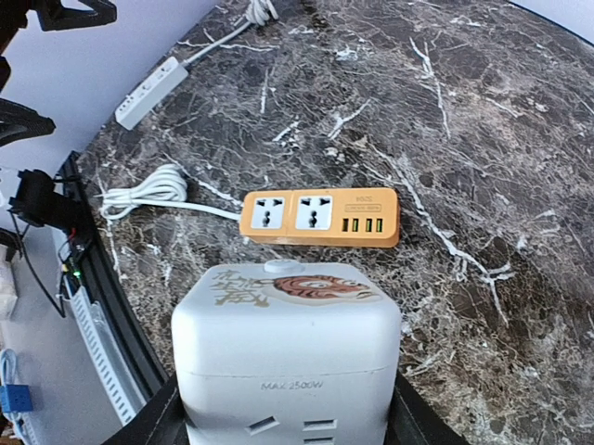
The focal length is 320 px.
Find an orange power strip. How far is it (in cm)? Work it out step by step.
Location: (322, 217)
Opposite edges: (319, 189), (319, 245)
Apparent size = 245 - 189 = 56 px
True size ≈ 5.4 cm
Depth = focal length × true size / apparent size = 320 × 5.4 / 56 = 30.9 cm
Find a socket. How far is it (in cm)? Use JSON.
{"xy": [170, 73], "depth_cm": 50.0}
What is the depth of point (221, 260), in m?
0.364
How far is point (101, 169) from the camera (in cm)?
54.0
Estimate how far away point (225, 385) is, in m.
0.068
